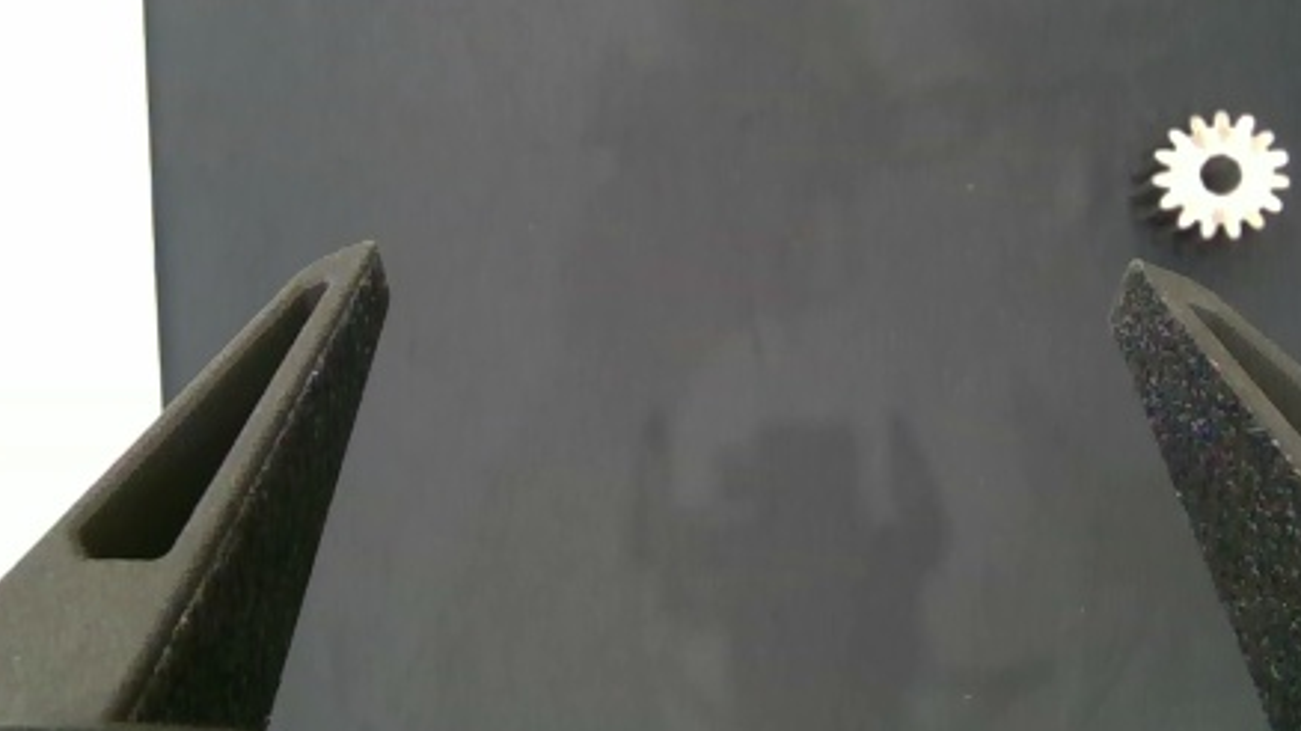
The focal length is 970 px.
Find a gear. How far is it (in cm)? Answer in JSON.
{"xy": [1222, 179], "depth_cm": 39.5}
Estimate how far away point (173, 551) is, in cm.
7.7
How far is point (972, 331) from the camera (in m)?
0.420
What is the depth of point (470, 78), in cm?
45.8
